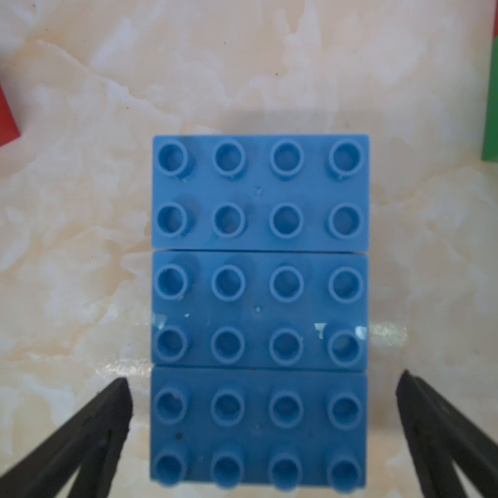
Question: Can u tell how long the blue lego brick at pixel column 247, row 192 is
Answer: 6.1 cm

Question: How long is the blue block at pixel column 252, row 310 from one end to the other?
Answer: 6.1 cm

